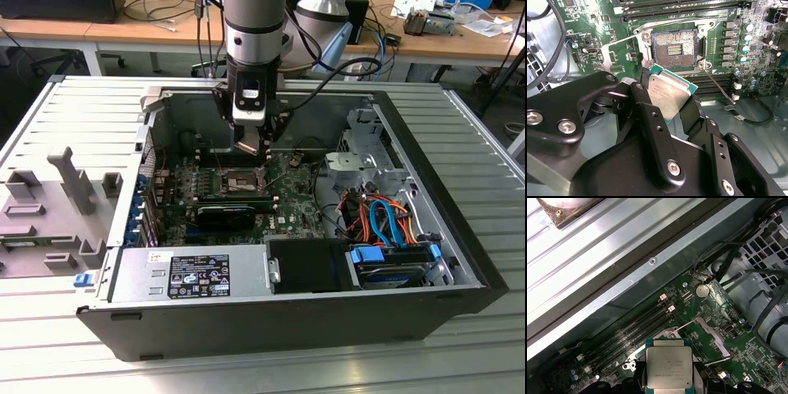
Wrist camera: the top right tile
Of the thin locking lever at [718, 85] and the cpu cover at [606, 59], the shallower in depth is the cpu cover.
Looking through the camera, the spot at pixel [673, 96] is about 5.9 inches away.
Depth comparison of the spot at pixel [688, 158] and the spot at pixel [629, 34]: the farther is the spot at pixel [629, 34].
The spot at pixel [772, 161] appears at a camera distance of 6.8 inches.
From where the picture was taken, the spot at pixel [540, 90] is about 9.5 inches away.
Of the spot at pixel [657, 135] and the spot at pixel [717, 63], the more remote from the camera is the spot at pixel [717, 63].
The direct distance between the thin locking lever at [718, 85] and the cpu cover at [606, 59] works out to 5.4 inches.
